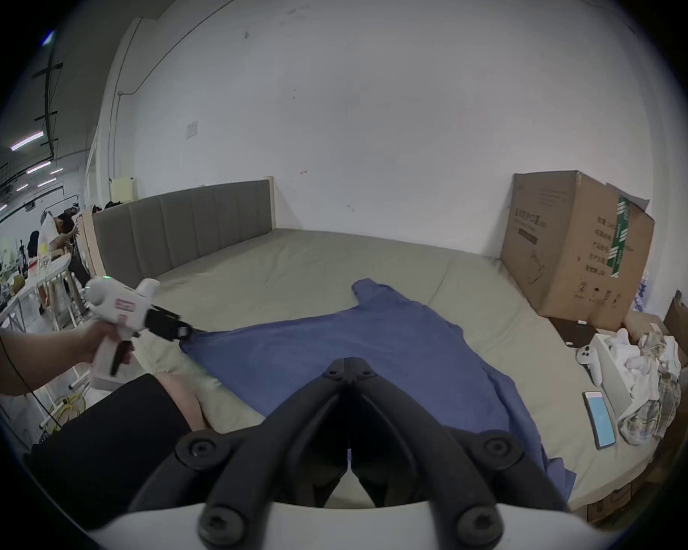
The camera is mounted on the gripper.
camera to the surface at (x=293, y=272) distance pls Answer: 78.1 cm
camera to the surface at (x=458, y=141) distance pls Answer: 88.3 cm
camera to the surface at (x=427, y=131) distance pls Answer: 92.8 cm
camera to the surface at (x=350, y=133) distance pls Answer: 107.9 cm
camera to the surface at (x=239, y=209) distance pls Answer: 113.8 cm
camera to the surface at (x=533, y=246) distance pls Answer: 63.3 cm
